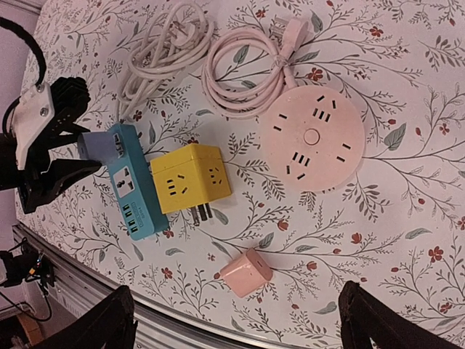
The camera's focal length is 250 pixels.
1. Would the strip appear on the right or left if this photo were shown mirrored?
right
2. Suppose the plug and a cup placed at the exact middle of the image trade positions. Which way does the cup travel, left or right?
left
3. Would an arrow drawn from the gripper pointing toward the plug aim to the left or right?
left
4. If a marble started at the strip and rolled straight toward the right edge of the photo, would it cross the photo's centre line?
yes
